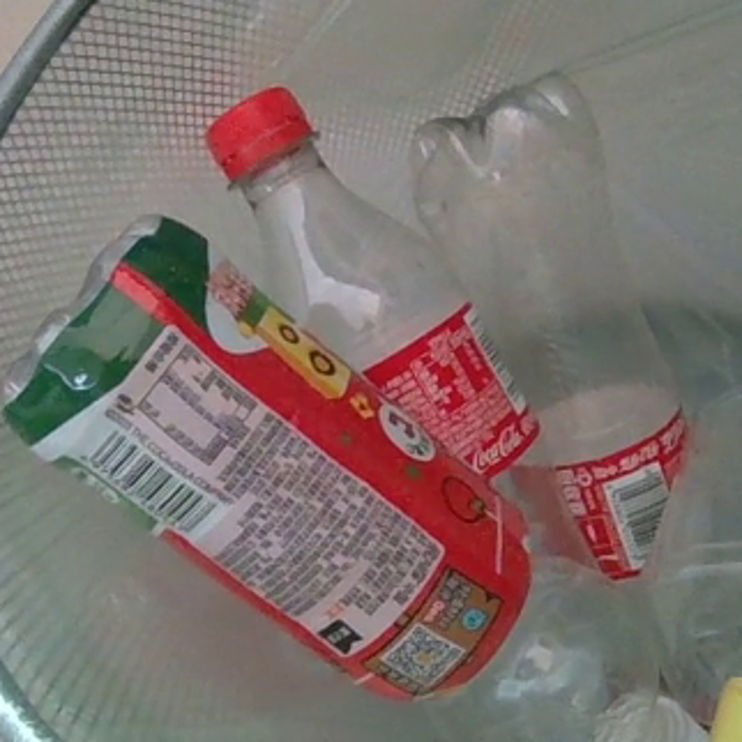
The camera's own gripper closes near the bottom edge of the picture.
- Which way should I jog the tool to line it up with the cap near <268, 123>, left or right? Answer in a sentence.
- The cap near <268, 123> lies to the gripper's left.
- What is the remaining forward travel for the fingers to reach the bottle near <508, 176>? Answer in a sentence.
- Along the tool axis, the bottle near <508, 176> sits beyond the tool tip by 21.8 centimeters.
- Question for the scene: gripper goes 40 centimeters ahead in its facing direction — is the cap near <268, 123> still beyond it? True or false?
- False.
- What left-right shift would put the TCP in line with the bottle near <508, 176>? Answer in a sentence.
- The off-center distance of the bottle near <508, 176> from the gripper centerline is 6.0 centimeters to the right.
